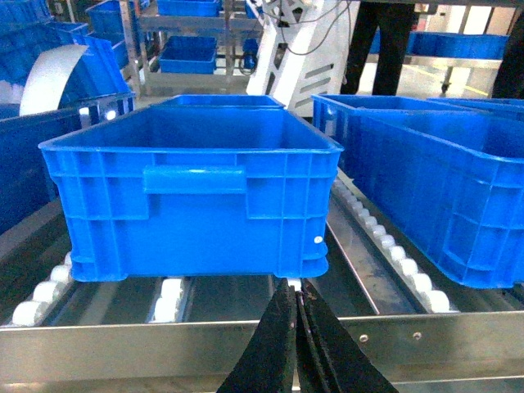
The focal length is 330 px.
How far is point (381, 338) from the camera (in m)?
0.34
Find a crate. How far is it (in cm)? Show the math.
Pixel: (196, 222)
Endpoints: (58, 190), (332, 184)
Apparent size = √((332 − 58)² + (190 − 184)²) = 274 px
Actual size ≈ 29.0 cm
Distance from the camera = focal length × actual size ÷ apparent size = 330 × 29.0 ÷ 274 = 34.9 cm
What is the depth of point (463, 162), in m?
0.39
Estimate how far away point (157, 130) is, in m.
0.73
